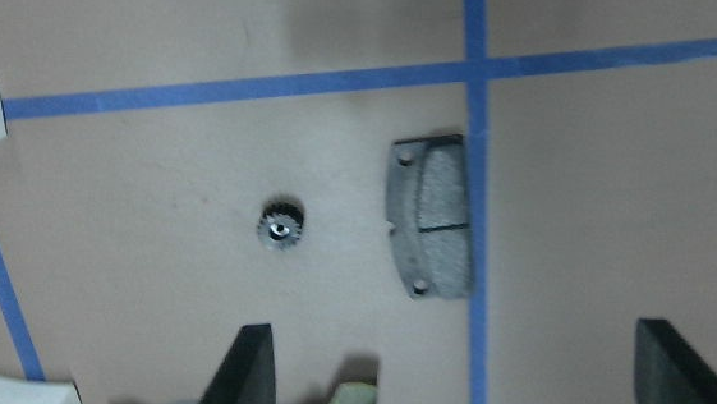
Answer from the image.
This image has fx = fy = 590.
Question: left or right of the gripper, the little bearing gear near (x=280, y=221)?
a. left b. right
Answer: a.

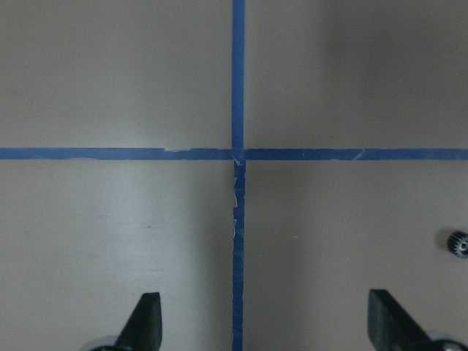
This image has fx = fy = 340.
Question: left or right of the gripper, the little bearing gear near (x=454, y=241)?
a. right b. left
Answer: a.

